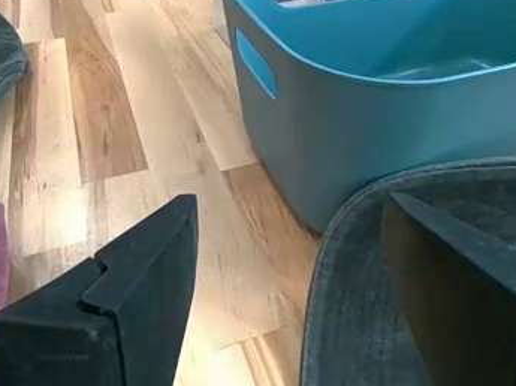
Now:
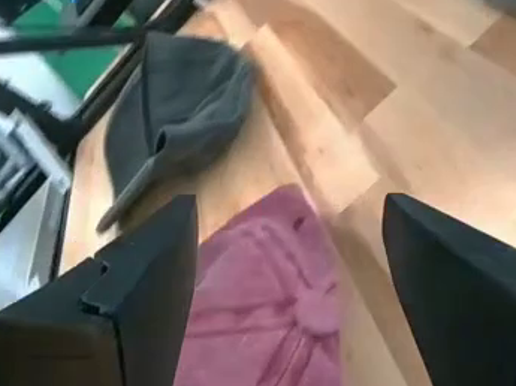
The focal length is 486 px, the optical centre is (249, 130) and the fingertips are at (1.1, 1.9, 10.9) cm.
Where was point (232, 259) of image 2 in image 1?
out of view
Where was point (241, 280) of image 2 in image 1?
out of view
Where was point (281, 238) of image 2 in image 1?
out of view
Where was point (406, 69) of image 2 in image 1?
[163, 158]
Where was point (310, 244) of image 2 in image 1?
out of view
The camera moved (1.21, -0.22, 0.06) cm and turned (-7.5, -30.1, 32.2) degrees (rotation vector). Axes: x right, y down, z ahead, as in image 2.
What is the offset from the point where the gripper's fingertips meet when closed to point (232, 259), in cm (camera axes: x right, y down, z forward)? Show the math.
Match in image 1: out of view, so can't triangulate
Estimated depth ~ 21.1 cm
Right of the camera = (x - centre x) * depth / focal length = (232 - 249) * 21.1 / 486 = -0.7 cm
Down from the camera = (y - centre y) * depth / focal length = (259 - 130) * 21.1 / 486 = 5.6 cm
Offset = (right, down, depth) - fingertips = (-0.7, 5.6, 21.1) - (1.1, 1.9, 10.9) = (-1.8, 3.7, 10.2) cm
Would the fingertips close on that exact spot? no
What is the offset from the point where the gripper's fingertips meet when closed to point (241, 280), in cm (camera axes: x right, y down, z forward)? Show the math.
Match in image 1: out of view, so can't triangulate
Estimated depth ~ 19.8 cm
Right of the camera = (x - centre x) * depth / focal length = (241 - 249) * 19.8 / 486 = -0.3 cm
Down from the camera = (y - centre y) * depth / focal length = (280 - 130) * 19.8 / 486 = 6.1 cm
Offset = (right, down, depth) - fingertips = (-0.3, 6.1, 19.8) - (1.1, 1.9, 10.9) = (-1.4, 4.2, 8.9) cm
Would the fingertips close on that exact spot? no
